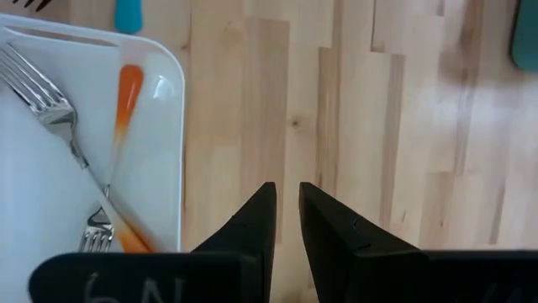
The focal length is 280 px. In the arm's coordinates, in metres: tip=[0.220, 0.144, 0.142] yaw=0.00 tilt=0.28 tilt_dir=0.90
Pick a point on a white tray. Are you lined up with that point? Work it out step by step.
White tray: at (47, 201)
Spot straight below the gripper: (249, 146)
Offset right in the picture ≈ -0.164 m
Offset up in the picture ≈ -0.039 m
Picture right, in the arm's axes = (cos(yaw), sin(yaw)) = (cos(0.00), sin(0.00)) = (1.000, 0.000)
Picture up, in the arm's axes = (-sin(yaw), cos(yaw)) = (0.000, 1.000)
Move = offset right · picture right + offset up · picture up = -0.164 · (1.000, 0.000) + (-0.039) · (0.000, 1.000) = (-0.164, -0.039) m
Goal = tip + move = (0.220, 0.144) + (-0.164, -0.039) = (0.056, 0.105) m
Distance to move = √((-0.164)² + (-0.039)²) = 0.169 m
Lined up (within 0.02 m)? 0.169 ≥ 0.02, so no
